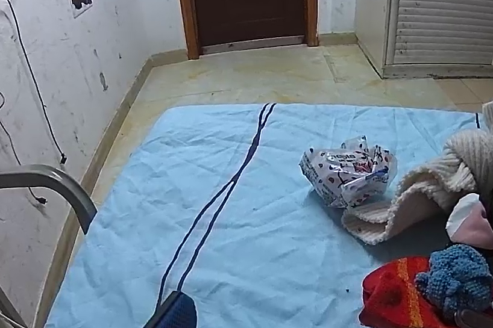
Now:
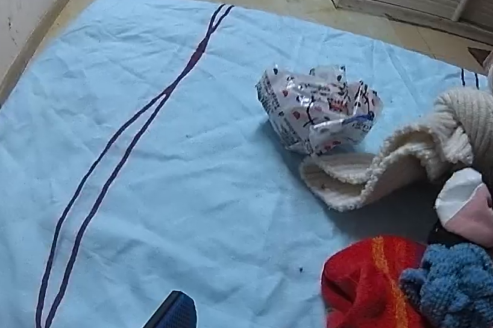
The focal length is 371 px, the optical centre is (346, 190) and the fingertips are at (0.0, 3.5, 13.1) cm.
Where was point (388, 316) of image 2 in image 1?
[403, 306]
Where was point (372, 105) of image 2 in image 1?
[386, 161]
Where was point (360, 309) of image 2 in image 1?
[375, 297]
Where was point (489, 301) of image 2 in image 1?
[476, 282]
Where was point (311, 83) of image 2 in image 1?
[340, 154]
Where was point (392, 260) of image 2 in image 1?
[412, 272]
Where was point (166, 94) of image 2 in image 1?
[234, 180]
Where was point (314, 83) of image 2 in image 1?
[342, 154]
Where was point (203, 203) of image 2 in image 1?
[271, 254]
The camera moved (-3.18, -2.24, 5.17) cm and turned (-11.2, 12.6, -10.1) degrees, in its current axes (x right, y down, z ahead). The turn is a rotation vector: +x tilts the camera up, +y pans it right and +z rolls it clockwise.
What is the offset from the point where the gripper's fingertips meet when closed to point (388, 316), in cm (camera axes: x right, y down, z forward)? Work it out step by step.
In image 1: (403, 306)
Lens distortion: small
With the camera's turn undone = (403, 306) rotated by (11.2, -12.6, 10.1) degrees = (306, 231)
Parallax in y = 231 - 316 = -85 px
Pixels from centre = 231 - 190 = 41 px
Depth = (focal length * move down - pixels from centre * move ahead) / parallax = (371 * (-2.24) - 41 * 5.17) / (-85) = (-831.04 - 211.97) / (-85) = -1043.01 / (-85) = 12.3 cm
Right of the camera ~ 1.4 cm
Down from the camera ~ 4.4 cm
Offset = (right, down, depth) - fingertips = (1.4, 4.4, 12.3) - (0.0, 3.5, 13.1) = (1.4, 0.9, -0.8) cm
Would closing now pinch that exact spot? yes
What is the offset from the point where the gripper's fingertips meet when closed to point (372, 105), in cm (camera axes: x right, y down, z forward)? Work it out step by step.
In image 1: (386, 161)
Lens distortion: small
With the camera's turn undone = (386, 161) rotated by (11.2, -12.6, 10.1) degrees = (315, 87)
Parallax in x = 315 - 372 = -57 px
Pixels from centre = 315 - 346 = -31 px
Depth = (focal length * move right - pixels from centre * move ahead) / parallax = (371 * (-3.18) - (-31) * 5.17) / (-57) = (-1179.78 - (-160.27)) / (-57) = -1019.51 / (-57) = 17.9 cm
Right of the camera = (x - centre x) * depth / focal length = (372 - 346) * 17.9 / 371 = 1.3 cm
Down from the camera = (y - centre y) * depth / focal length = (105 - 190) * 17.9 / 371 = -4.1 cm
Offset = (right, down, depth) - fingertips = (1.3, -4.1, 17.9) - (0.0, 3.5, 13.1) = (1.3, -7.6, 4.8) cm
Would closing now pinch that exact spot? no
